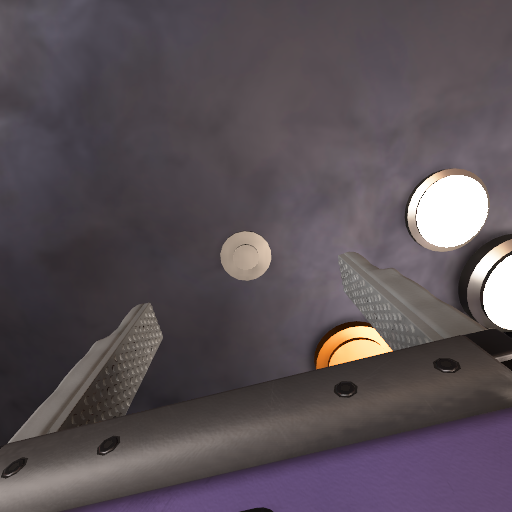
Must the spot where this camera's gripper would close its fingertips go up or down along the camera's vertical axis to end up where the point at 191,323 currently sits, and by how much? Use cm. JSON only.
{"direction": "down", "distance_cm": 3.8}

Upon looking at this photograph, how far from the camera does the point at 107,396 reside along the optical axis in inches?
4.72

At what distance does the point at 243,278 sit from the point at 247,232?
0.135ft

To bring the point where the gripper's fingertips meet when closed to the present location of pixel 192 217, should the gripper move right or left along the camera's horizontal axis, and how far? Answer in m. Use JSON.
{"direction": "left", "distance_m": 0.048}

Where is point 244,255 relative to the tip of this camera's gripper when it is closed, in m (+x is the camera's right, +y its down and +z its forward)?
(-0.005, -0.024, 0.083)

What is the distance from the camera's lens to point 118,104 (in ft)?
0.782

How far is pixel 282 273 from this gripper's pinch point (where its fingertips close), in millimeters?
99

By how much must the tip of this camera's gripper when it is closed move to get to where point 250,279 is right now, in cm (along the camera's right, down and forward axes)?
(0.0, -0.3, 9.2)

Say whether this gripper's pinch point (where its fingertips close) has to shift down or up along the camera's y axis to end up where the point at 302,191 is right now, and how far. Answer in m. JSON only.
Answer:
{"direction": "up", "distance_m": 0.078}

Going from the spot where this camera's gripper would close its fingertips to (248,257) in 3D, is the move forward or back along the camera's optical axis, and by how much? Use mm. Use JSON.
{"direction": "forward", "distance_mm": 84}

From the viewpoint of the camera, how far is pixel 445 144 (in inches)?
10.05

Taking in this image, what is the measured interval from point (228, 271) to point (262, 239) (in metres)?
0.041

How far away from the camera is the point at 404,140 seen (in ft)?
0.831

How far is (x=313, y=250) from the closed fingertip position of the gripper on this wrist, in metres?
0.109

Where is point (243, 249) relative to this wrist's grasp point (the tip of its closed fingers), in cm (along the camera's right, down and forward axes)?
(-0.6, -3.0, 8.2)

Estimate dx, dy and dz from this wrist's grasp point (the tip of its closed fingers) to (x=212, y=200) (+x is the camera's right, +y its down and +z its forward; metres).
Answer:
(-0.031, -0.070, 0.076)

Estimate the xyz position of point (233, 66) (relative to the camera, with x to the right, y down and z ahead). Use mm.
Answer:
(-17, -141, 235)

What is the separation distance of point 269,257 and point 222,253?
0.040 meters

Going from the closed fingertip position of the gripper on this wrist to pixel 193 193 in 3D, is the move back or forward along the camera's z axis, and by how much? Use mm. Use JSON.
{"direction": "forward", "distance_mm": 74}

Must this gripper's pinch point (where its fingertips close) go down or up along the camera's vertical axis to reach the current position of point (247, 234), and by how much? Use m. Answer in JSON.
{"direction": "up", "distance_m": 0.042}
